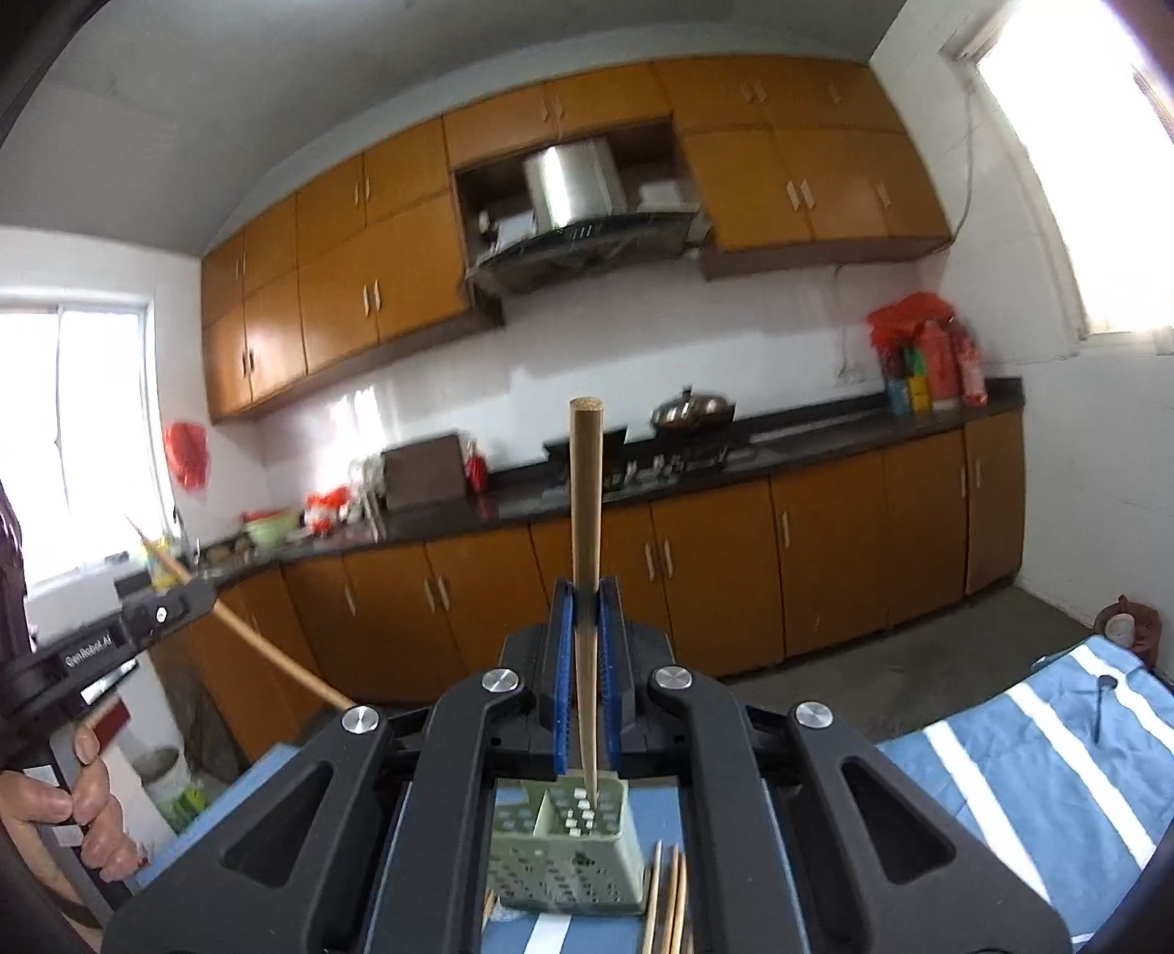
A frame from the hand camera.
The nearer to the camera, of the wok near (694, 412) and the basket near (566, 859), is the basket.
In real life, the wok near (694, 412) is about 29.6 cm long.
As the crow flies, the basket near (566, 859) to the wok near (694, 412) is 142.2 cm.
